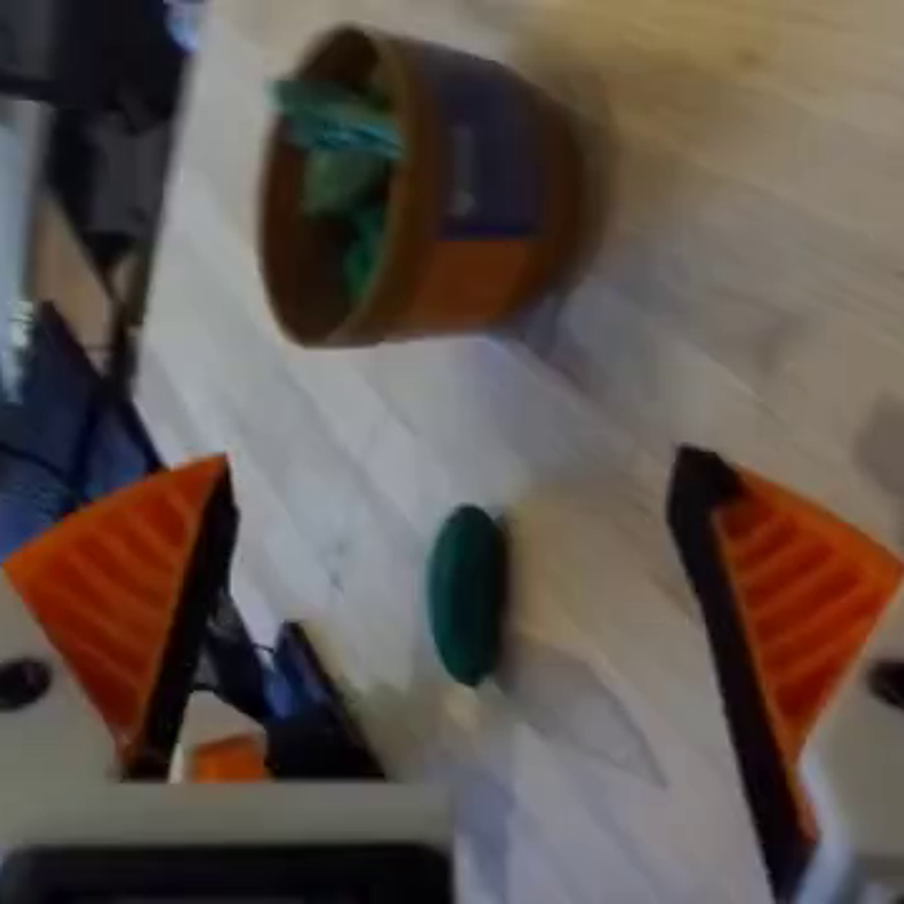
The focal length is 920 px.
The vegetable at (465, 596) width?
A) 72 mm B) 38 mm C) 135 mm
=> B) 38 mm
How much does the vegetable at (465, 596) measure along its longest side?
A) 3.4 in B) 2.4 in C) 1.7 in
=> A) 3.4 in
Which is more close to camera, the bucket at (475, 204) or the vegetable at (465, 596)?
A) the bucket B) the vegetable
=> A) the bucket
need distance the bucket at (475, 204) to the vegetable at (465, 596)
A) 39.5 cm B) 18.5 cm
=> B) 18.5 cm
